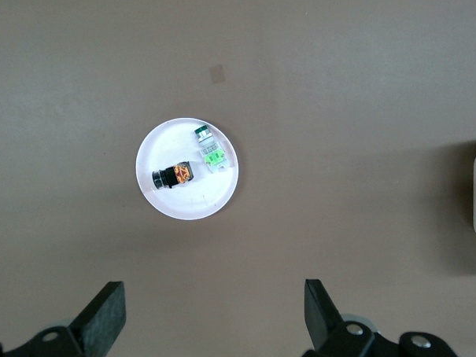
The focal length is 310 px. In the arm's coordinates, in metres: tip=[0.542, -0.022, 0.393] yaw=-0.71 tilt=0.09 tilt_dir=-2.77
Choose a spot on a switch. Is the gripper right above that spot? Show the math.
Switch: at (175, 175)
Spot straight below the gripper: (239, 169)
Gap right in the picture ≈ -0.111 m
Gap up in the picture ≈ -0.006 m
Picture right, in the arm's axes = (cos(yaw), sin(yaw)) = (cos(-0.71), sin(-0.71)) = (0.758, -0.652)
Picture up, in the arm's axes = (-sin(yaw), cos(yaw)) = (0.652, 0.758)
Move = gap right · picture right + gap up · picture up = -0.111 · (0.758, -0.652) + (-0.006) · (0.652, 0.758) = (-0.088, 0.068) m
New position = tip + move = (0.542, -0.022) + (-0.088, 0.068) = (0.454, 0.046) m
Length of the move = √((-0.088)² + 0.068²) = 0.111 m
Lined up (within 0.02 m)? 0.111 ≥ 0.02, so no
